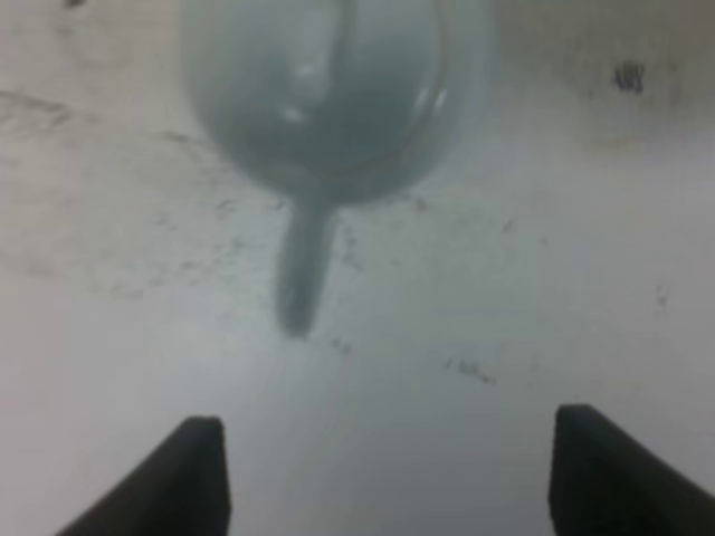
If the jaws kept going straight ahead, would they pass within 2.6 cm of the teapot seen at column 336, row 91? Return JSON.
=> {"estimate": false}
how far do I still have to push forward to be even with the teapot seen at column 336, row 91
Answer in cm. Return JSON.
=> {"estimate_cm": 10.3}
